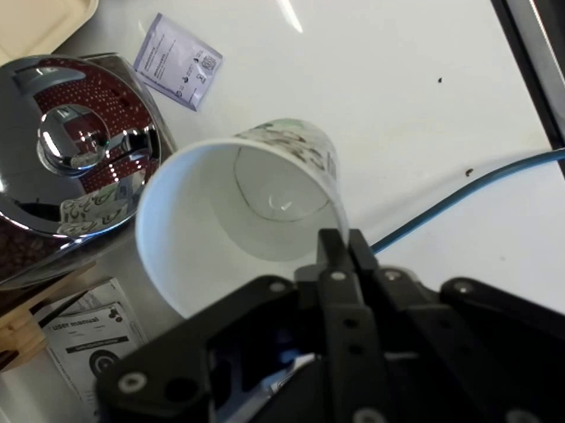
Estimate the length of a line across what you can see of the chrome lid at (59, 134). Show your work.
Real span ~ 12.7 cm
Edge pixels: (17, 225), (92, 64)
Span in the image = sqrt((92 - 17)**2 + (225 - 64)**2) = 178 px
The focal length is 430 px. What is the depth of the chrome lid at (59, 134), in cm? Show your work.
Distance = focal length * real span / span in the image = 430 * 12.7 / 178 = 30.7 cm
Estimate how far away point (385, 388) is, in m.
0.075
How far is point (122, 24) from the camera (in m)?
0.419
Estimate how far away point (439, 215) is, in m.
0.400
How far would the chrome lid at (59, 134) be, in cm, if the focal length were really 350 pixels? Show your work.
Distance = focal length * real span / span in the image = 350 * 12.7 / 178 = 25.0 cm
